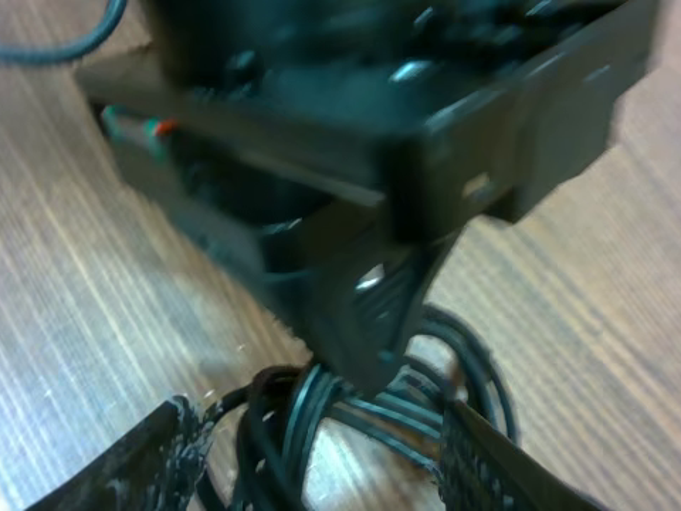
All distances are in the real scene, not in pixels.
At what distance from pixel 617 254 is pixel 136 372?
26.5 cm

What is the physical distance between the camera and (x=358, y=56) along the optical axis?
0.211 feet

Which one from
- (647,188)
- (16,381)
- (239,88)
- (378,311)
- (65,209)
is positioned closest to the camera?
(239,88)

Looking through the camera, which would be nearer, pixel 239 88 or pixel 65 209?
pixel 239 88

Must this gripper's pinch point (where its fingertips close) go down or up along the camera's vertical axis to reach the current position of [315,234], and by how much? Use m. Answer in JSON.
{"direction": "up", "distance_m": 0.038}

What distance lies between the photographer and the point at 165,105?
0.237ft

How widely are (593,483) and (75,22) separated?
34.4cm

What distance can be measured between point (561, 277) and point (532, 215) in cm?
3.8

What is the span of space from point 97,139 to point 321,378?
16.5cm

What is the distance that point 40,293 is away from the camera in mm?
187

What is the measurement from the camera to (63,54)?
0.215 metres

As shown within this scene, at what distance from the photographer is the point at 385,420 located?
200 millimetres

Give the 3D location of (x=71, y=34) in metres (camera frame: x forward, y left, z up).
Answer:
(0.222, 0.133, 0.110)

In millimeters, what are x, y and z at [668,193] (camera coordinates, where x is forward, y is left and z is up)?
(297, -210, 39)

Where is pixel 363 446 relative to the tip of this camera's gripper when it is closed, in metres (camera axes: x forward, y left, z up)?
(0.110, -0.013, -0.050)

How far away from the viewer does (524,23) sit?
6.8 centimetres

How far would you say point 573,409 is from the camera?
0.237 m

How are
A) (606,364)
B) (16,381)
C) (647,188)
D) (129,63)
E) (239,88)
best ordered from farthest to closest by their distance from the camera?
(647,188), (606,364), (16,381), (129,63), (239,88)

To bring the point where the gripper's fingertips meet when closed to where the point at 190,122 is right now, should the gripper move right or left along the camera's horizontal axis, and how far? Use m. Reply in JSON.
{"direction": "left", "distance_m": 0.019}

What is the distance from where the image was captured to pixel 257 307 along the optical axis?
0.209 meters

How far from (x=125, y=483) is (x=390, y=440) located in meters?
0.159

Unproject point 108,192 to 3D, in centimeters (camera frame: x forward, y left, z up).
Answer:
(20.6, 10.6, 2.9)

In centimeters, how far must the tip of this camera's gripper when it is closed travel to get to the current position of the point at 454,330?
11.3

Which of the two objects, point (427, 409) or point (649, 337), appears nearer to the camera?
point (427, 409)

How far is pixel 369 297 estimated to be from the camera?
0.108 metres

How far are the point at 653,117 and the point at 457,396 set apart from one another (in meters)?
0.245

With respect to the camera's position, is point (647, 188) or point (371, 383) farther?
point (647, 188)
